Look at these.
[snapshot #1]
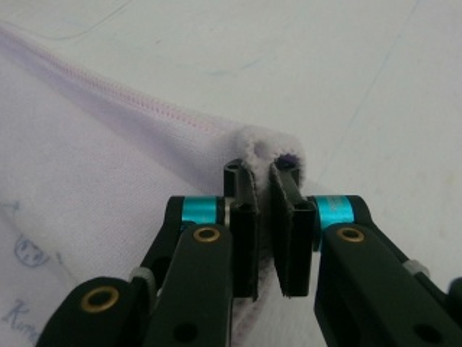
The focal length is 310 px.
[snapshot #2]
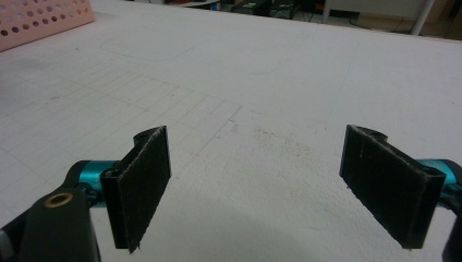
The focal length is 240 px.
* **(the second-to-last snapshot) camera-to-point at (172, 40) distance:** 22.5 cm
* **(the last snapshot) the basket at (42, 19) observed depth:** 37.9 cm
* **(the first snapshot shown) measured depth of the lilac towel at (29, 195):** 14.4 cm
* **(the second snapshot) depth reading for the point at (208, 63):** 29.5 cm
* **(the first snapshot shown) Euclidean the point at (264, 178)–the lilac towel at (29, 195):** 11.4 cm
